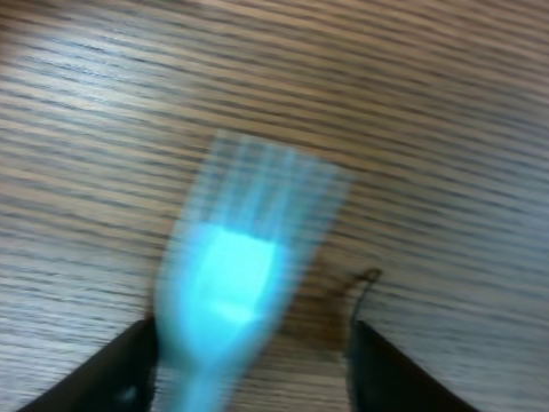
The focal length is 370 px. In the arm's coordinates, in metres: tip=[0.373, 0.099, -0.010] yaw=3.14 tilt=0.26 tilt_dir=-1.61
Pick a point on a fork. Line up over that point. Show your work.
Fork: at (252, 234)
Where the gripper would land: (251, 336)
Gap right in the image: about 0.000 m
Gap up in the image: about 0.028 m
Image right, in the arm's axes = (cos(yaw), sin(yaw)) = (cos(3.14), sin(3.14)) = (-1.000, 0.002)
Image up, in the arm's axes = (-sin(yaw), cos(yaw)) = (-0.002, -1.000)
Move = gap right * image right + gap up * image up = 0.000 * (-1.000, 0.002) + 0.028 * (-0.002, -1.000) = (0.000, -0.028) m
Target = tip + move = (0.373, 0.099) + (0.000, -0.028) = (0.373, 0.071) m
Distance to move = sqrt(0.000^2 + (-0.028)^2) = 0.028 m
Lined up before the move (within 0.02 m)? 0.028 >= 0.02, so no
